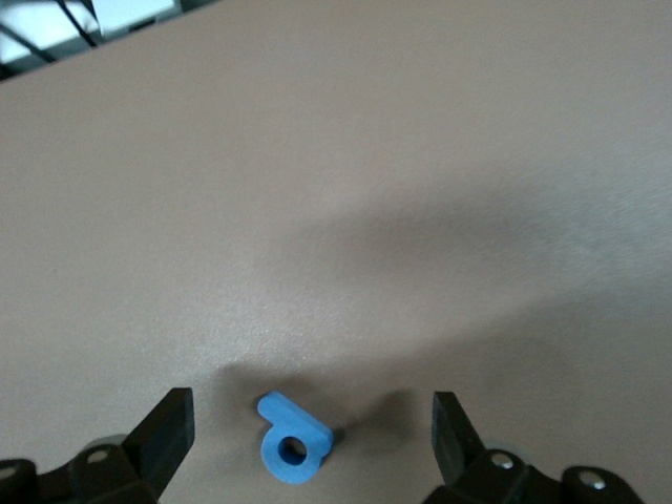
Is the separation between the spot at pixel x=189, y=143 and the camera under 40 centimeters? yes
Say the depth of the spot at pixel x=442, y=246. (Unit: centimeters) 17.0 centimeters
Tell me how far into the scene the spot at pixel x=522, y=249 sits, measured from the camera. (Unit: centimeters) 16.7 centimeters
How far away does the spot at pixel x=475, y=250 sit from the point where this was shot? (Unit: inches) 6.6 inches
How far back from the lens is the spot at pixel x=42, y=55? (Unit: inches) 8.5 inches
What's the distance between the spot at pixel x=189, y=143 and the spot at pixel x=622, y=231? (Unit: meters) 0.189 meters
